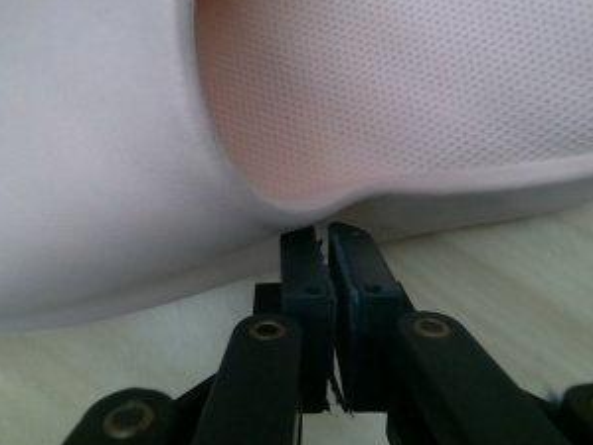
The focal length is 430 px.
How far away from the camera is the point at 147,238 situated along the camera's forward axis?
9.4cm

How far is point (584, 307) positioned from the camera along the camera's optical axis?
142mm

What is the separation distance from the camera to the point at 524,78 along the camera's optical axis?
0.104 meters

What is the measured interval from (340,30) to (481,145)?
0.171 ft

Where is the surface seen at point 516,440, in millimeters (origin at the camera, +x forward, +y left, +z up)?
(48, -25, -25)

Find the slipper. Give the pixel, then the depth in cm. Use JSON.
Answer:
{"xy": [463, 91], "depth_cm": 10.8}

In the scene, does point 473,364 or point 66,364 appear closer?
point 473,364

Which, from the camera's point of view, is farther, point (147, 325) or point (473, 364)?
point (147, 325)

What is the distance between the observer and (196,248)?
0.093 meters

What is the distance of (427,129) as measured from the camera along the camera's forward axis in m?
0.110

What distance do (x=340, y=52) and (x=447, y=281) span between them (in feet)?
0.264

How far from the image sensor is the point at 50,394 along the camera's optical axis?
0.497 feet

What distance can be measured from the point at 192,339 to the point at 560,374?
0.124m

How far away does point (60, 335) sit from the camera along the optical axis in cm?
15.2

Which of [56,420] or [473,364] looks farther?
[56,420]

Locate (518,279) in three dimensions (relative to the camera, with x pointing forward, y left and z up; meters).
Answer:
(0.143, -0.073, -0.019)

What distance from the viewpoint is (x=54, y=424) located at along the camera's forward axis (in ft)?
0.498

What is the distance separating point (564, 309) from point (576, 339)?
10 millimetres
